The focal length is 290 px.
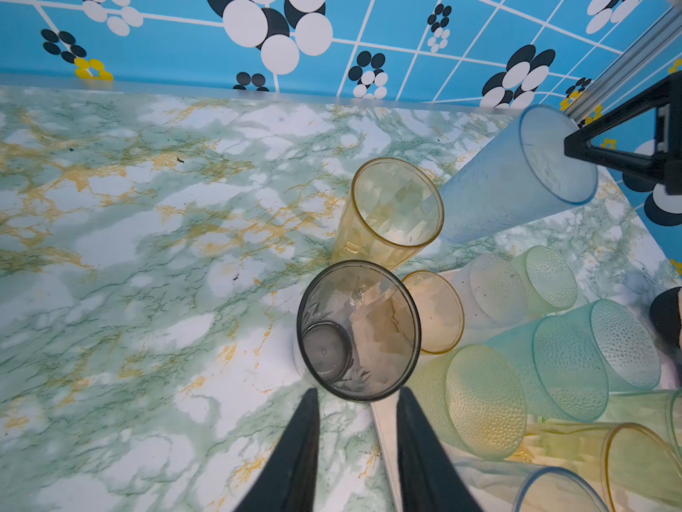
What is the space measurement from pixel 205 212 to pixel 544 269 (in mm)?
396

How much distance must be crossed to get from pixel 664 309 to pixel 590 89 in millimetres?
498

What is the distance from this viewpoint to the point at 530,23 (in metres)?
0.457

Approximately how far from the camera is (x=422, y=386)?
0.255 meters

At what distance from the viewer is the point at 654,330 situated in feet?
1.452

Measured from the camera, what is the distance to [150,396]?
0.865ft

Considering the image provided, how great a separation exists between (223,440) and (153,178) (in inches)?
10.52

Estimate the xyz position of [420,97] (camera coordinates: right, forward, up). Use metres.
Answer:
(0.158, 0.542, 0.293)

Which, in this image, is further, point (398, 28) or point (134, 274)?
point (398, 28)

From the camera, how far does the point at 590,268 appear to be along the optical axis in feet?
1.512

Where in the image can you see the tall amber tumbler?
(394, 208)

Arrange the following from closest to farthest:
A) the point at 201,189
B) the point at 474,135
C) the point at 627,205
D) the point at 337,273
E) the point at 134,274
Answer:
the point at 337,273
the point at 134,274
the point at 201,189
the point at 474,135
the point at 627,205

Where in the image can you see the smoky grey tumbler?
(355, 327)

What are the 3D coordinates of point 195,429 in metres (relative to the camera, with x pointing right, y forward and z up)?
(-0.123, 0.263, -0.138)

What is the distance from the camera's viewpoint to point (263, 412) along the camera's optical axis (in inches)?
10.98

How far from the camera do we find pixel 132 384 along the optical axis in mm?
264

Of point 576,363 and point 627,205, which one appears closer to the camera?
point 576,363

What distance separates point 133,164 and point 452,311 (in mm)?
382

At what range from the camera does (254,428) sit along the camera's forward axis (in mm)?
273
